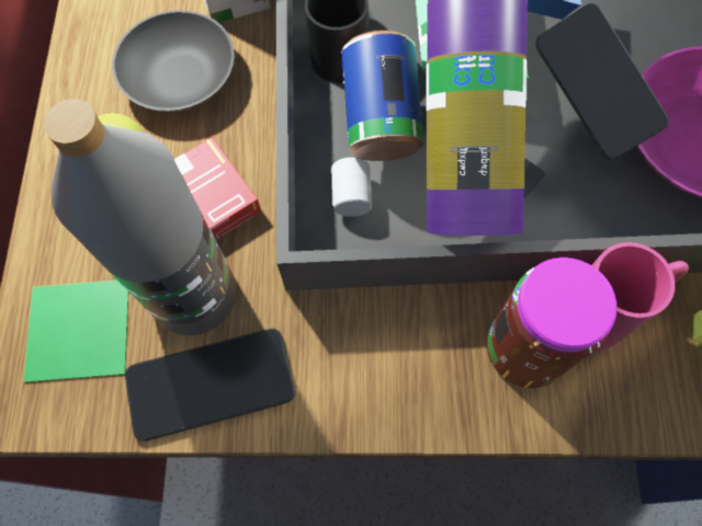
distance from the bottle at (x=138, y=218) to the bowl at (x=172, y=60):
399 mm.
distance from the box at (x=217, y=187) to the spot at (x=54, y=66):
274 mm.
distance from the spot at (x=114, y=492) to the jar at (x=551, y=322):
936 mm.
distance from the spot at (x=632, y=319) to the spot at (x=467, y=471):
999 mm.
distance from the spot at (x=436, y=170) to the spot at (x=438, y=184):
13 mm.
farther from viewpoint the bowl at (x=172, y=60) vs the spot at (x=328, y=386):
The bowl at (x=172, y=60).
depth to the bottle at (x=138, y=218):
449 mm.
